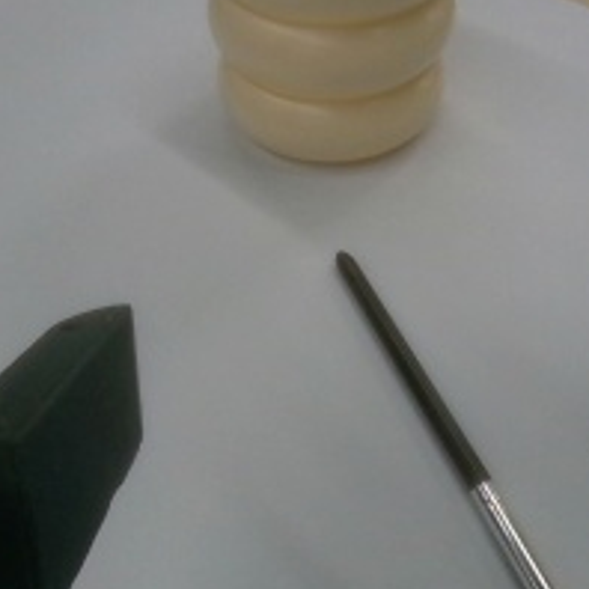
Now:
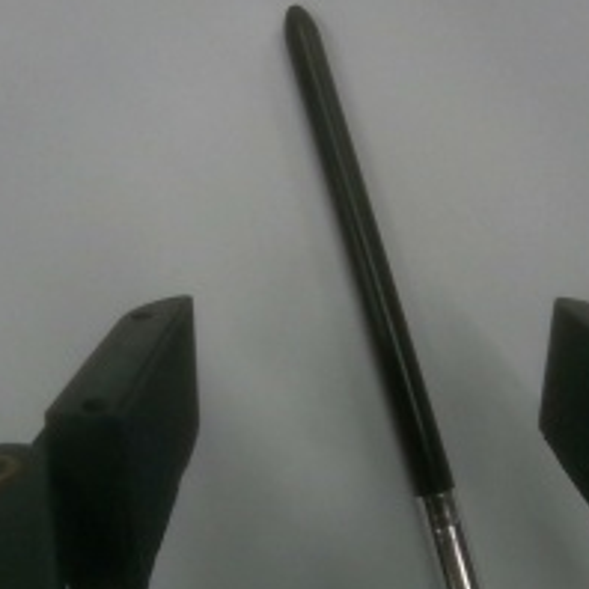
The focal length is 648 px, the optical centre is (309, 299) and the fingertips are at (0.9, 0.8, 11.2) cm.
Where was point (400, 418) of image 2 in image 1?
[427, 417]
